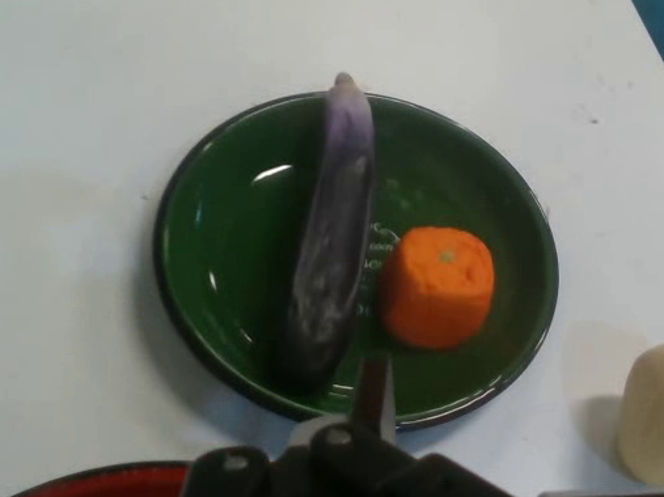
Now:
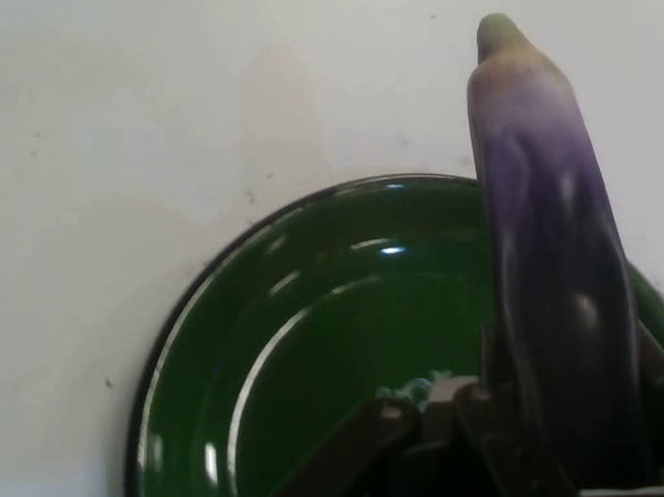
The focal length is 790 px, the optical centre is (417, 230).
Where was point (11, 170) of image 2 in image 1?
[90, 65]
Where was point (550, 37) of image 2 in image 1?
[480, 39]
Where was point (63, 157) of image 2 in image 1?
[126, 63]
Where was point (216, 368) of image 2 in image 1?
[213, 191]
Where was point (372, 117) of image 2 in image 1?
[343, 69]
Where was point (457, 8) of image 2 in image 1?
[415, 13]
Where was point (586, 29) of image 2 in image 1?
[507, 38]
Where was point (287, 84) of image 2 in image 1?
[285, 42]
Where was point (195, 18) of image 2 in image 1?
out of view
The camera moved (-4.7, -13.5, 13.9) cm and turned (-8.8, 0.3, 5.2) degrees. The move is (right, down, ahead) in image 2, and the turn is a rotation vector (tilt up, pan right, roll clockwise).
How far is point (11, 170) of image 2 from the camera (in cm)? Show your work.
Same point in image 1: (90, 65)
Lens distortion: small
With the camera's turn undone = (90, 65) rotated by (8.8, -0.3, -5.2) degrees = (51, -35)
Disparity in y = -35 − 170 = -205 px
Pixels from centre = -35 − 230 = -265 px
Depth = (focal length × move down − pixels from centre × move ahead) ÷ disparity = (790 × (-13.5) − (-265) × 13.9) ÷ (-205) = (-10665 − (-3683.5)) ÷ (-205) = -6981.5 ÷ (-205) = 34.1 cm
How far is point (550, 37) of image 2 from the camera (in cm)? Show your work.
Same point in image 1: (480, 39)
Lens distortion: small
With the camera's turn undone = (480, 39) rotated by (8.8, -0.3, -5.2) degrees = (455, -100)
Disparity in y = -100 − 37 = -137 px
Pixels from centre = -100 − 230 = -330 px
Depth = (focal length × move down − pixels from centre × move ahead) ÷ disparity = (790 × (-13.5) − (-330) × 13.9) ÷ (-137) = (-10665 − (-4587)) ÷ (-137) = -6078 ÷ (-137) = 44.4 cm
